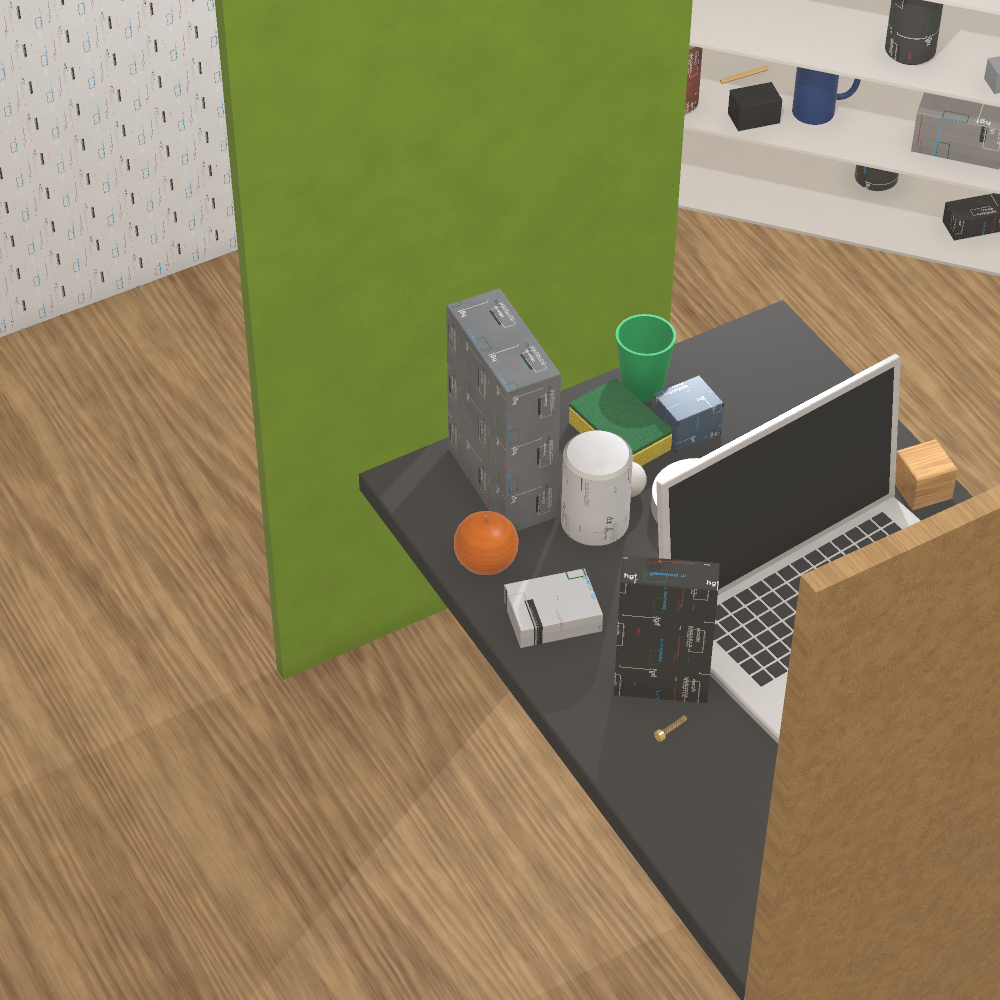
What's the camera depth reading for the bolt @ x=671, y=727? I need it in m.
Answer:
2.6
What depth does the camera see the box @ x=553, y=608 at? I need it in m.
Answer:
2.7
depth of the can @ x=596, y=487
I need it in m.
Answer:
2.7
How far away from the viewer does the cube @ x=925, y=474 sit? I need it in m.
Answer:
2.8
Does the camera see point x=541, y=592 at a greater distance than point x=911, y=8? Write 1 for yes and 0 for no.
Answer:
0
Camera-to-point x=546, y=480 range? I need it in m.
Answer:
2.8
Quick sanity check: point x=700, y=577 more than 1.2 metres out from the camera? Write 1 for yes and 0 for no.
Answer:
1
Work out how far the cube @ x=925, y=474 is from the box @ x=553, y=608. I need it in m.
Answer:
0.4
